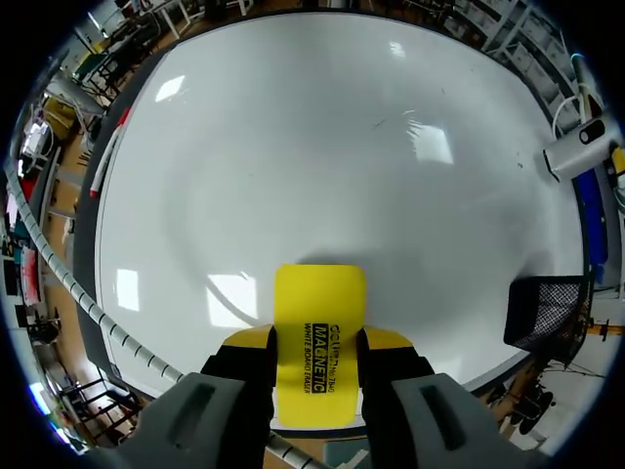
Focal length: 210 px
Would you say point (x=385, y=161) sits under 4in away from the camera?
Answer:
no
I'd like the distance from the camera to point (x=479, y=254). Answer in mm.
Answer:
It's roughly 145mm from the lens.
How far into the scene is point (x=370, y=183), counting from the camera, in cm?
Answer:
Somewhere near 15.3cm.
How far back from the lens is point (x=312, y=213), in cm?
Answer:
Depth: 15.0cm.
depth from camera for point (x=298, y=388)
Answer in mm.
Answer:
Around 86mm.
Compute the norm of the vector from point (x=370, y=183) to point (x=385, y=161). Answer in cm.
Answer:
Roughly 2.5cm in a straight line.
